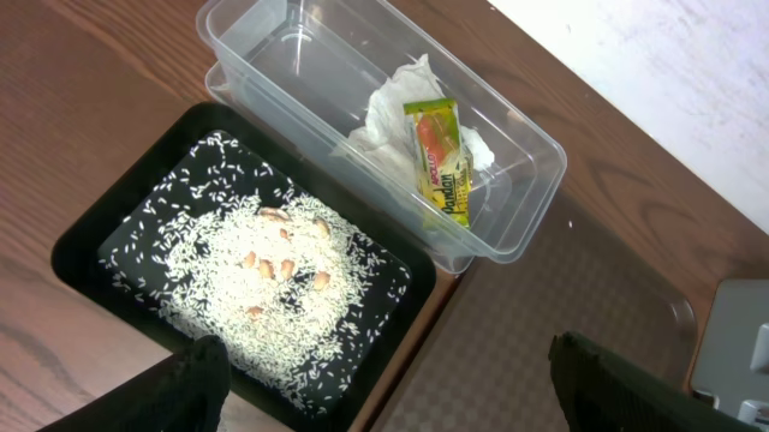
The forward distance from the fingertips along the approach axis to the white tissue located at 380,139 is 32.8 cm.
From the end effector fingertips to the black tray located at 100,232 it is 33.9 cm.
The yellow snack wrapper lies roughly 32.0 cm from the fingertips.
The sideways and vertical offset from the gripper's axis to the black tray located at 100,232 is 24.5 cm left and 8.4 cm down.
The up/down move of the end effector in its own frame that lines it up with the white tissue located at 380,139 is 3.4 cm down.
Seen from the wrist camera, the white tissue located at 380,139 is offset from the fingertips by 0.8 cm left.
